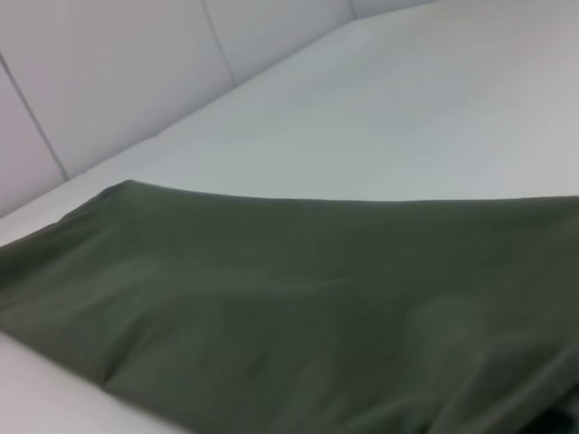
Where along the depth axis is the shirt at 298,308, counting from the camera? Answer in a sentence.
Looking through the camera, the shirt at 298,308 is about 33.3 cm away.
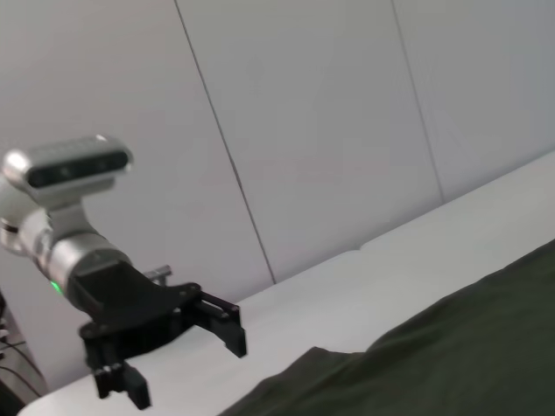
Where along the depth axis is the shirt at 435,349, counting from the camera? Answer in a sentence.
Looking through the camera, the shirt at 435,349 is about 55.7 cm away.
